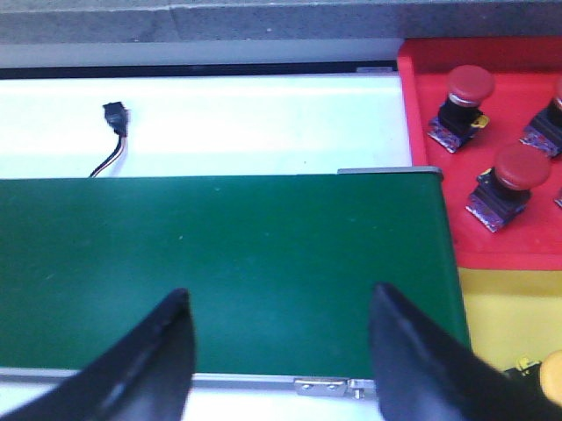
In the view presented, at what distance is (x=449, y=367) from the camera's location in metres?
0.074

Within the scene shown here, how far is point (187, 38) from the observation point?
16.86 inches

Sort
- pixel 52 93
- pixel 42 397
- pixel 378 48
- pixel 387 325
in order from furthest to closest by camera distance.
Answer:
pixel 52 93 → pixel 378 48 → pixel 387 325 → pixel 42 397

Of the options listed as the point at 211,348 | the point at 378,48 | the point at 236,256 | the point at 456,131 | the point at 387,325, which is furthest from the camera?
the point at 378,48

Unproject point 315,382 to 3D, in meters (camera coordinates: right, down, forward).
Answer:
(0.023, 0.111, 0.264)

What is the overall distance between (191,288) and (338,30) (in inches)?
10.80

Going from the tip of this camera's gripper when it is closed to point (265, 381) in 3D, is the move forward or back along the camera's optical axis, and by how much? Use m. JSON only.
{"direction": "forward", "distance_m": 0.153}

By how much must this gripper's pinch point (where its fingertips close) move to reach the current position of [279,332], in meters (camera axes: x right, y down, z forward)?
(-0.002, 0.053, 0.162)

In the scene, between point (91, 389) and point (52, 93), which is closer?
point (91, 389)

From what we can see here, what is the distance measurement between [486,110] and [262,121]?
0.727 feet

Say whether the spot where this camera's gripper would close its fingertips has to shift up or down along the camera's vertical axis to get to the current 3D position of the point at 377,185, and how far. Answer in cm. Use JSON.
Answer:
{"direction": "up", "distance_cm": 4.3}

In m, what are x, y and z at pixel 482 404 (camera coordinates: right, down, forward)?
(0.030, 0.030, 0.063)

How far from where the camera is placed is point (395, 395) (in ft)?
0.270

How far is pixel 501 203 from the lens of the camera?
1.111 ft

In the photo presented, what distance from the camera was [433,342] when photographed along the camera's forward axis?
0.272 ft

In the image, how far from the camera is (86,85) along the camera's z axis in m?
0.493

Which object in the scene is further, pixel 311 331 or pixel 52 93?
pixel 52 93

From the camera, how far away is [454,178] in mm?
395

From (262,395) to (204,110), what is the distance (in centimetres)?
28.6

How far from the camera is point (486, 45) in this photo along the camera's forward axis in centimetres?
41.9

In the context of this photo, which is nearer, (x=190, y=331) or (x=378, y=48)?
(x=190, y=331)

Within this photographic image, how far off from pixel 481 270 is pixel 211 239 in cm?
20.2

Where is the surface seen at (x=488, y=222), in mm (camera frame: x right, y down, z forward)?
(175, 18, 362)

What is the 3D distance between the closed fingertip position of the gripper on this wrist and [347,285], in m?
0.181

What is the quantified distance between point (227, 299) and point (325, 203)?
0.325ft

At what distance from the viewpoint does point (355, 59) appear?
0.469m

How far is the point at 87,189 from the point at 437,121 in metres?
0.308
